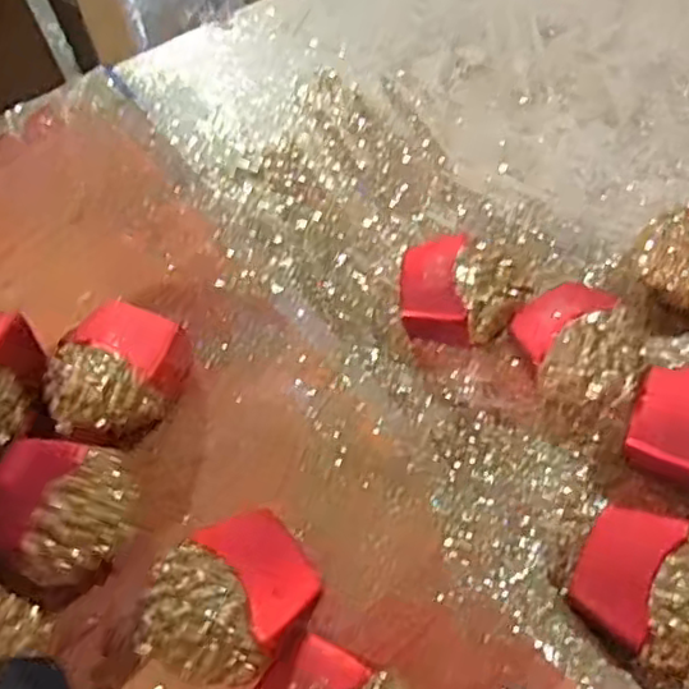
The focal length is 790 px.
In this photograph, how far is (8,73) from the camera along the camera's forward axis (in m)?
1.544

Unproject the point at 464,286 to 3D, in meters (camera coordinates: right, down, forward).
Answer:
(0.079, -0.038, 0.504)

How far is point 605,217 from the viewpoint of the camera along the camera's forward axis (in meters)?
0.578

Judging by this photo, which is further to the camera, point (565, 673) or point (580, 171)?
point (580, 171)

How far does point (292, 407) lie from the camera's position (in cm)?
49.4

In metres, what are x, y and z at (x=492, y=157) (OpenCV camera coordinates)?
(0.121, -0.152, 0.623)

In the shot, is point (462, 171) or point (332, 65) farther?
point (332, 65)

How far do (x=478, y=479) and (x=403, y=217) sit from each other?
21.8cm

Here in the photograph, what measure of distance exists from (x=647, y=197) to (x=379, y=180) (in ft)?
0.686

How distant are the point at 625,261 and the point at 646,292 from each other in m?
0.025

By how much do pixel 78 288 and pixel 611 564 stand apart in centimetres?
38.8

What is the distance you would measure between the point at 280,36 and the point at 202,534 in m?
0.481

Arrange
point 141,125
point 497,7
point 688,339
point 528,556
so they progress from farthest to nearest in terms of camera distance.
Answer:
point 497,7
point 141,125
point 688,339
point 528,556

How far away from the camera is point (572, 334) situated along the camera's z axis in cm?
47.3

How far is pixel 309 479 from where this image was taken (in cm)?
47.0

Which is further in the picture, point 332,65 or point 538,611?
point 332,65

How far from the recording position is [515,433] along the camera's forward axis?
1.594 ft

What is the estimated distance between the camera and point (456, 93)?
26.10 inches

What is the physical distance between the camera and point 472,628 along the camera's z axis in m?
0.418

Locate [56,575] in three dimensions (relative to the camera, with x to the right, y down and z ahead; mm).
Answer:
(-148, 119, 430)

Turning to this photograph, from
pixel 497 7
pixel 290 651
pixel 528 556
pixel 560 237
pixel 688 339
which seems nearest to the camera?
pixel 290 651

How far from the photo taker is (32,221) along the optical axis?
58.5 centimetres

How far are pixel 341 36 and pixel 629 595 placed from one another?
52.8 centimetres
